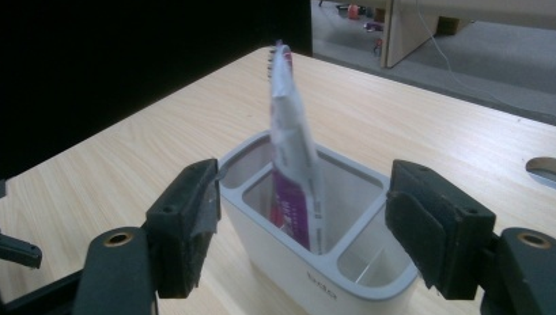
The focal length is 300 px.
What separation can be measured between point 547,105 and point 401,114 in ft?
4.500

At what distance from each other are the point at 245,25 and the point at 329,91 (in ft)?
1.437

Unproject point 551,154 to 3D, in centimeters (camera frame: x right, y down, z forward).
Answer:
(30.8, -0.4, 33.3)

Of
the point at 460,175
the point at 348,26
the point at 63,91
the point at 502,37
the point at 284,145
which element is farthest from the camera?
the point at 348,26

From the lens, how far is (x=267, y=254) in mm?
218

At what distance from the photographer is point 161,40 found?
0.618m

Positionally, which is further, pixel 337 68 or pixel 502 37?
pixel 502 37

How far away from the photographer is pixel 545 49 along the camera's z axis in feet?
5.382

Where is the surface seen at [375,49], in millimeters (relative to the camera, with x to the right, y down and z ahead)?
(634, -702, 1918)

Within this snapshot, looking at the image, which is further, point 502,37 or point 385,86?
point 502,37

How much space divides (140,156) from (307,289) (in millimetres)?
334

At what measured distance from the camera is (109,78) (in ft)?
1.837

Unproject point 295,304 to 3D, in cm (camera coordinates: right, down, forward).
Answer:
(1.5, 12.6, 25.1)

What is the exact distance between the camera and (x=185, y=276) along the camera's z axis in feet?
0.232

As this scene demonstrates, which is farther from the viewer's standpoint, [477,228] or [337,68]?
[337,68]

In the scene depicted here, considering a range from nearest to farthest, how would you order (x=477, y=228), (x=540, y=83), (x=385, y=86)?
(x=477, y=228), (x=385, y=86), (x=540, y=83)

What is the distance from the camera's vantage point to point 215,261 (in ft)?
0.957

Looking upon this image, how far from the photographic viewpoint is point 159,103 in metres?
0.537

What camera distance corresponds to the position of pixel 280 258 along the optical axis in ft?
0.645

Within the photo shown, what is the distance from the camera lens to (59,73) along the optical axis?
501 millimetres

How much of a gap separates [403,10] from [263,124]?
1.498 metres

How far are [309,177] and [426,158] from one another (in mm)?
235
